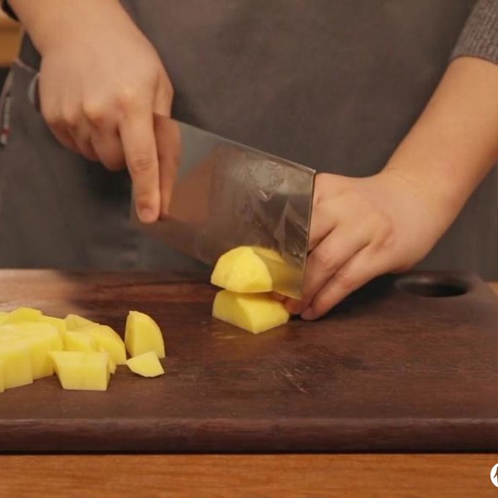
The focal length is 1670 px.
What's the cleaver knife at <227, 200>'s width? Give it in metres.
0.091
